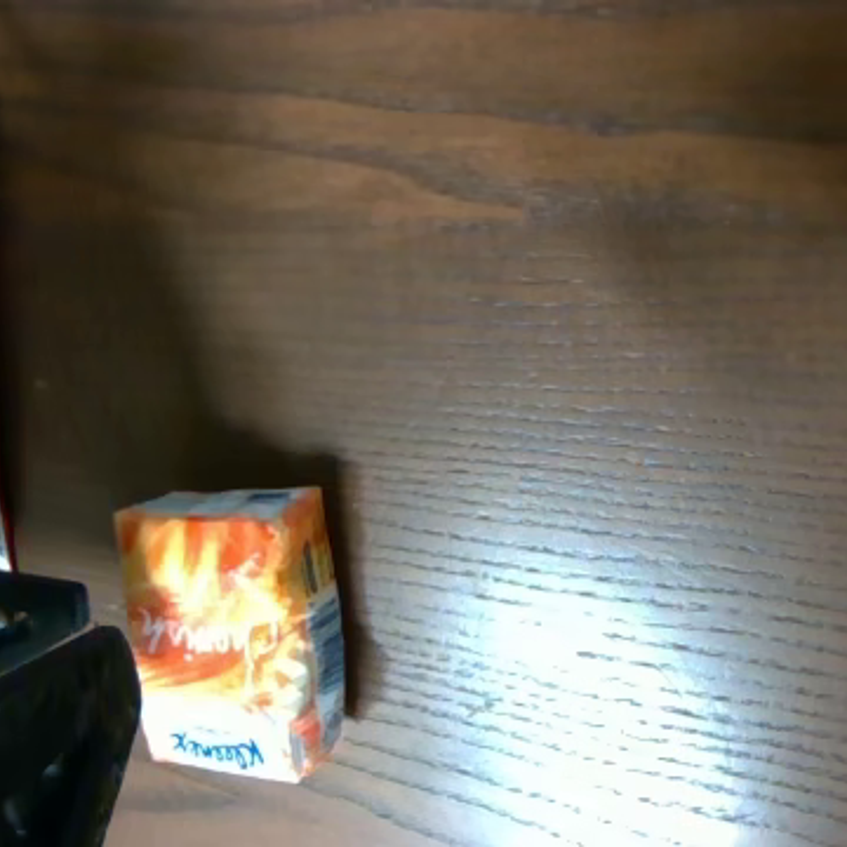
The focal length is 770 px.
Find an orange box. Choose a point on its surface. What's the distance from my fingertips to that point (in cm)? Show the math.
Where the fingertips would meet: pixel (513, 700), depth ≈ 9.5 cm
Orange box: pixel (231, 596), depth ≈ 19.4 cm
Ahead = object depth - fingertip depth = 19.4 - 9.5 = 9.9 cm
Right of the fingertips ≈ -7.2 cm
Down from the fingertips ≈ 1.0 cm
Distance = √(ahead² + right² + down²) = √(9.9² + (-7.2)² + 1.0²) = 12.3 cm
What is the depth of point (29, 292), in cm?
24.0
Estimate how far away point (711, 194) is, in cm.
17.4
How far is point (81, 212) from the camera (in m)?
0.230
